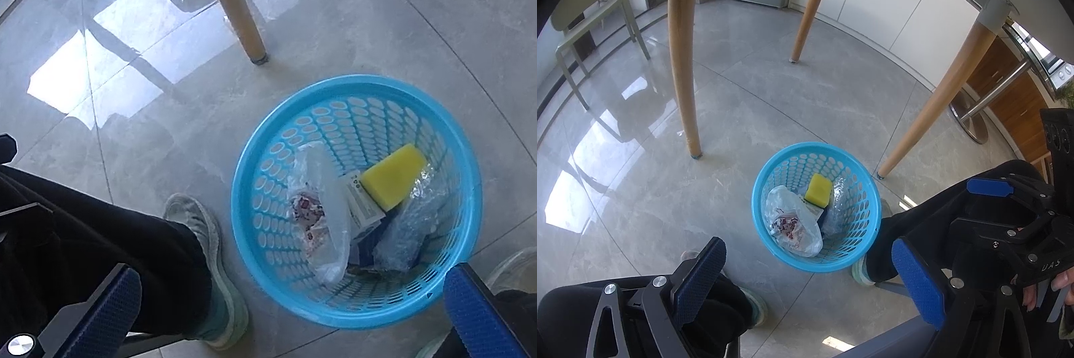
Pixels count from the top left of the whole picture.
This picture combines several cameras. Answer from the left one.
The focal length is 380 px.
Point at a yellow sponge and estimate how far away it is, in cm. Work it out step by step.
Position in the image: (397, 167)
Endpoints: (384, 158), (409, 193)
Span in the image = √((409 - 384)² + (193 - 158)²) = 43 px
Real span ≈ 5.5 cm
Depth = focal length · real span / span in the image = 380 · 5.5 / 43 = 48.6 cm
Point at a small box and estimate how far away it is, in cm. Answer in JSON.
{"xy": [363, 201], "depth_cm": 46.4}
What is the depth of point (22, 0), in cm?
136.8
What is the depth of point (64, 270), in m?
0.322
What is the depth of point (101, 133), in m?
0.867
